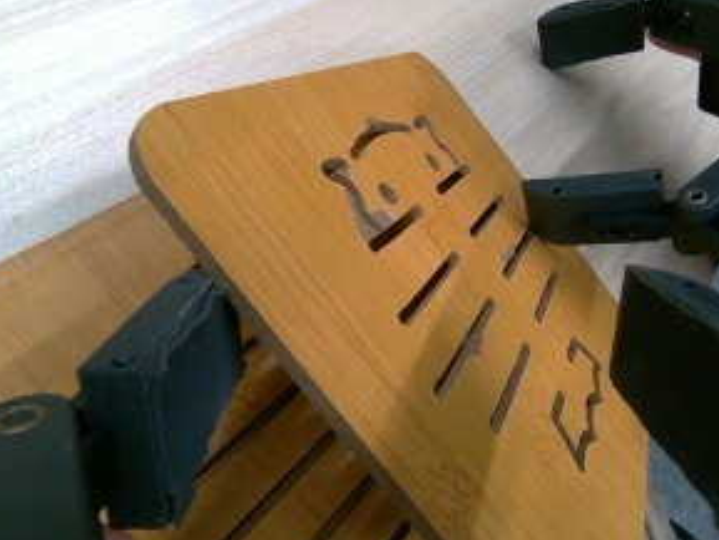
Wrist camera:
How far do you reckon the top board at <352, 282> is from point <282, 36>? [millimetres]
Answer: 113mm
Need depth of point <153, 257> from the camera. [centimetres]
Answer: 13.1cm
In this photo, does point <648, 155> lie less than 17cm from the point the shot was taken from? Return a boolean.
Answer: false
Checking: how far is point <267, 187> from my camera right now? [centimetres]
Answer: 9.3cm
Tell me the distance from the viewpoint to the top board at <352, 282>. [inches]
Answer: 3.8in
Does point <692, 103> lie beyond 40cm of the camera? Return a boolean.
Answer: false
